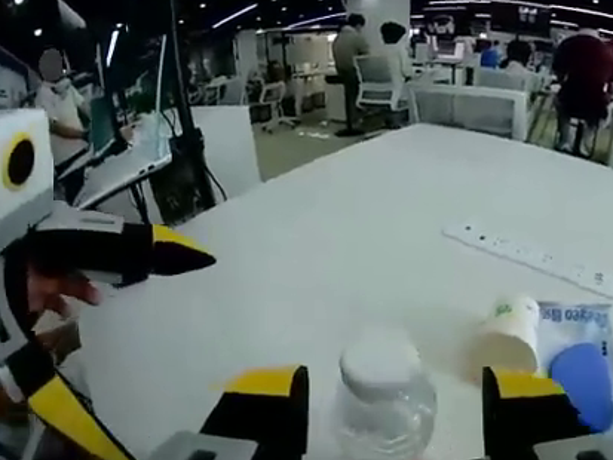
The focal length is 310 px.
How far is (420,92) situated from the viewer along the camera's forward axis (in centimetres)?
103.1

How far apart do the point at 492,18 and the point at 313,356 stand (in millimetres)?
3494

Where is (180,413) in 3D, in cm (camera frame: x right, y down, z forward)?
(-15.5, 19.7, 28.8)

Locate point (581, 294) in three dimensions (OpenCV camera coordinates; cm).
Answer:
(35.9, 9.1, 29.3)

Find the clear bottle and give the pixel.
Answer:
[383,420]

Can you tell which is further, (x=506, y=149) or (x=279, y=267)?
(x=506, y=149)

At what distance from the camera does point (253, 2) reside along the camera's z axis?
4635mm

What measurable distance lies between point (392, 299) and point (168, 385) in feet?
1.01

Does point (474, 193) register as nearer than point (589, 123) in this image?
Yes

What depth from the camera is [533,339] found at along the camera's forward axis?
0.695 ft

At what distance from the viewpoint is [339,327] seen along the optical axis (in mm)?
360

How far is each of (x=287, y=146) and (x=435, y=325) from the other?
358.1 centimetres

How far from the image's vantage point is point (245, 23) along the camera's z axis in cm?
486.4

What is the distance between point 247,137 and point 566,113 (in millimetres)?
2483

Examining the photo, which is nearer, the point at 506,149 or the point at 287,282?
the point at 287,282

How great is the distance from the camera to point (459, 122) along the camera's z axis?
991 mm

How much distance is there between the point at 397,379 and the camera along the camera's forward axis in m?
0.11

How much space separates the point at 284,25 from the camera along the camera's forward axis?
4999mm
